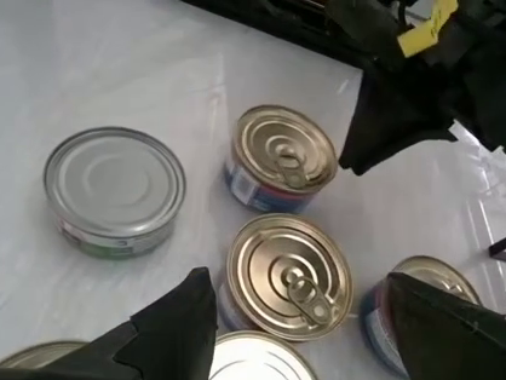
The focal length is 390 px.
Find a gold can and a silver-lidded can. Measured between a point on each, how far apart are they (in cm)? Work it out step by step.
Gold can: at (288, 277), depth ≈ 24.8 cm
Silver-lidded can: at (113, 191), depth ≈ 24.6 cm
Gap in the image plane ≈ 12.4 cm
Depth gap = 24.8 − 24.6 = 0.2 cm
Distance = √(gap in the image plane² + depth gap²) = √(12.4² + 0.2²) = 12.4 cm
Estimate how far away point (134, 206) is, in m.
0.247
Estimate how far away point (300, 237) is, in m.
0.266
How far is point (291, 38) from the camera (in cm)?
45.7
